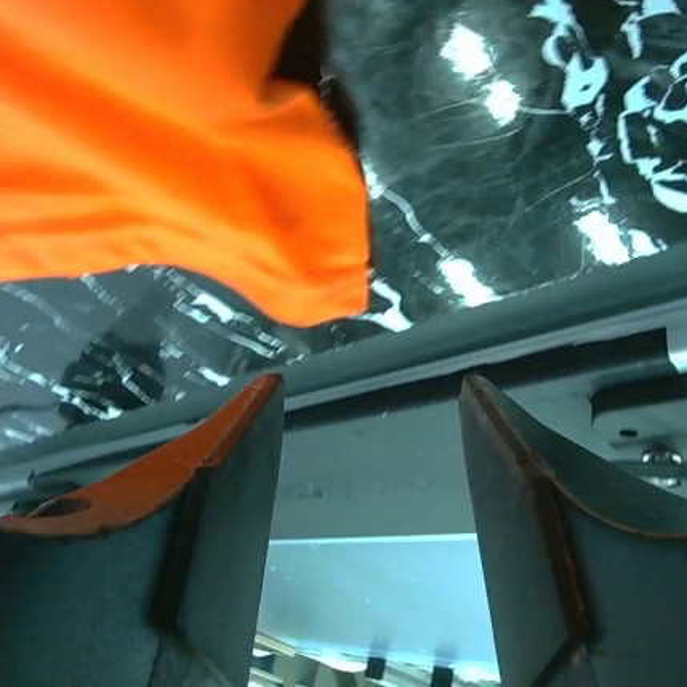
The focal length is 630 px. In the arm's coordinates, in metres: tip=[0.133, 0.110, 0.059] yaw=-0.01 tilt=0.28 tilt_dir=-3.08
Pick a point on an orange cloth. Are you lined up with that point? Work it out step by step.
Orange cloth: pixel (74, 114)
Spot straight below the gripper: (420, 241)
Offset right in the picture: about -0.090 m
Offset up in the picture: about 0.035 m
Picture right, in the arm's axes = (cos(yaw), sin(yaw)) = (cos(-0.01), sin(-0.01)) = (1.000, -0.010)
Picture up, in the arm's axes = (-sin(yaw), cos(yaw)) = (0.010, 1.000)
Move = offset right * picture right + offset up * picture up = -0.090 * (1.000, -0.010) + 0.035 * (0.010, 1.000) = (-0.090, 0.036) m
Goal = tip + move = (0.133, 0.110) + (-0.090, 0.036) = (0.043, 0.146) m
Length of the move = sqrt((-0.090)^2 + 0.036^2) = 0.097 m
Lined up (within 0.02 m)? 0.097 >= 0.02, so no
